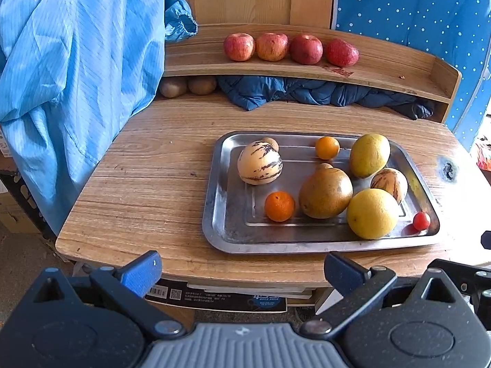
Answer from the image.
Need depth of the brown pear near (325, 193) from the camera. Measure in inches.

10.1 in

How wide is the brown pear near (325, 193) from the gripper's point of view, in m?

0.054 m

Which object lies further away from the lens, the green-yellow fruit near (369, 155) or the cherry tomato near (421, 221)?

the green-yellow fruit

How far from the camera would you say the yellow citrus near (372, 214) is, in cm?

23.6 cm

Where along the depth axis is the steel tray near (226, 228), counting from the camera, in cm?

28.0 cm

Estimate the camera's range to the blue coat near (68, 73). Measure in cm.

27.0 cm

